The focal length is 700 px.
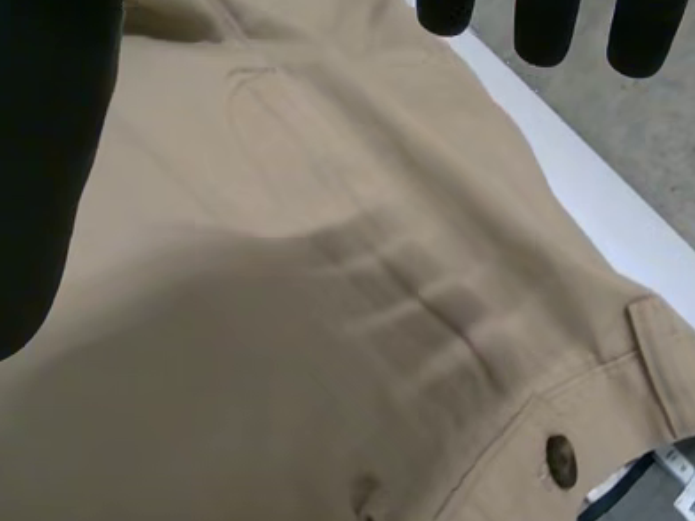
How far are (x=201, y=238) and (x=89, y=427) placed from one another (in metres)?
0.075

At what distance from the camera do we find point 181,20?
26.3 centimetres

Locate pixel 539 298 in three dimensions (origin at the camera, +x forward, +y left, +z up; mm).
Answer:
(261, -73, -15)

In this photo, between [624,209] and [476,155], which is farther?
[624,209]

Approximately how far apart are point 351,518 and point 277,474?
1.9 centimetres

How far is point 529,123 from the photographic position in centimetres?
59.0

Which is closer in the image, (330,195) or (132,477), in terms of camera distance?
(132,477)

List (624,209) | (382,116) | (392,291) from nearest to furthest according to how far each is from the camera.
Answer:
(392,291), (382,116), (624,209)

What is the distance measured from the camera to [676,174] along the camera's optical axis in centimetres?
61.0

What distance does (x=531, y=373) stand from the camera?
23.6 centimetres

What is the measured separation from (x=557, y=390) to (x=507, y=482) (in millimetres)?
56

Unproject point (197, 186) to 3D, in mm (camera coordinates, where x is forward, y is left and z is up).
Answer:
(216, 44, 22)

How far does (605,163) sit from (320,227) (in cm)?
48.0

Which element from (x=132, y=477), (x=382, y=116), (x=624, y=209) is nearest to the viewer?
(x=132, y=477)

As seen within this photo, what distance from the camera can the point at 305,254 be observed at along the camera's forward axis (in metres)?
0.218

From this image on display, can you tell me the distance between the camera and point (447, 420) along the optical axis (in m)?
0.197

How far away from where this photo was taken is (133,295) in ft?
0.562

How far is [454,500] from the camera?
174 millimetres

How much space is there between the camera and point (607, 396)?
0.253 meters

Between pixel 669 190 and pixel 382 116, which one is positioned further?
pixel 669 190

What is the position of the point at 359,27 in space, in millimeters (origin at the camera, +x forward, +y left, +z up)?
(357, -7, 115)

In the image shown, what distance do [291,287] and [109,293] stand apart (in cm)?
5.4

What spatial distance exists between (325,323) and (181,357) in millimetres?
49
